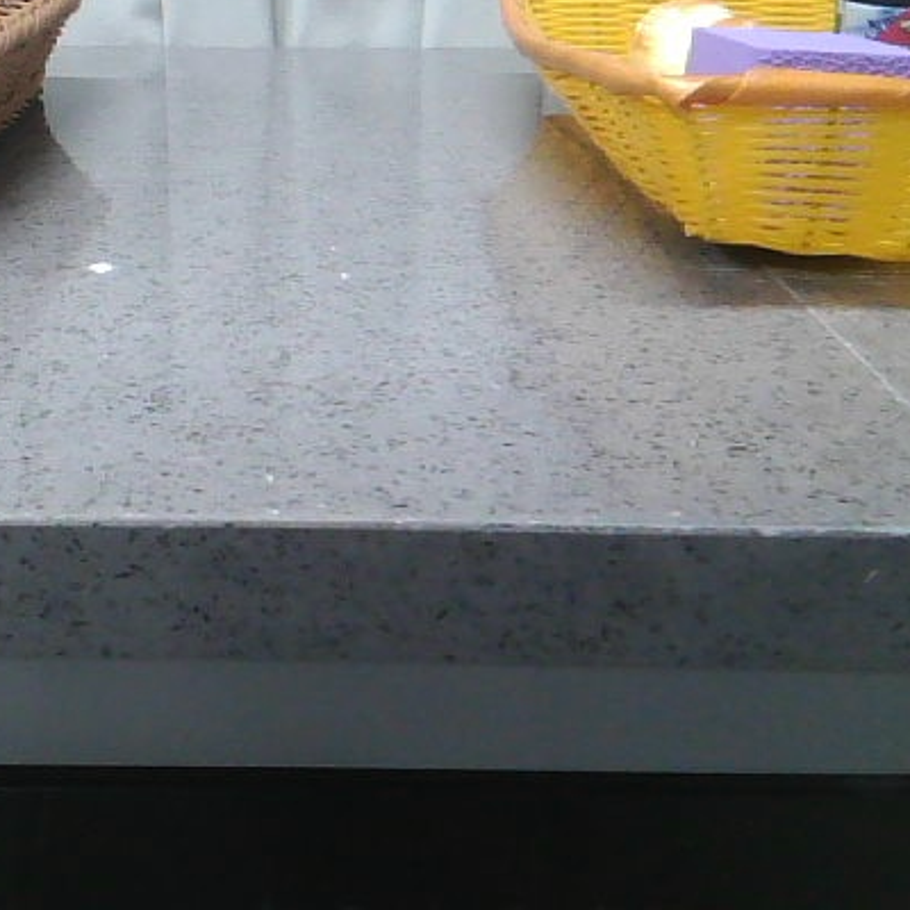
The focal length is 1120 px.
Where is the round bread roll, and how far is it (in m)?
(663, 37), 0.587 m
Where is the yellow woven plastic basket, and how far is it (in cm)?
(863, 167), 34.1 cm
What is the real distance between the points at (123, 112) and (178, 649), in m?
0.656
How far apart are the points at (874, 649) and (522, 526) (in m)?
0.089
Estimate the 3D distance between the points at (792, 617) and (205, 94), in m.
0.671
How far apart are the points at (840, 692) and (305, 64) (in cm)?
65.1
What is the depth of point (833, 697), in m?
0.292
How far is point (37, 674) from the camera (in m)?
0.292
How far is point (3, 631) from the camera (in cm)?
26.3
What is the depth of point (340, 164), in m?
0.866
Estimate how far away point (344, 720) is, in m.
0.296
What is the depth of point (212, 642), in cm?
26.3
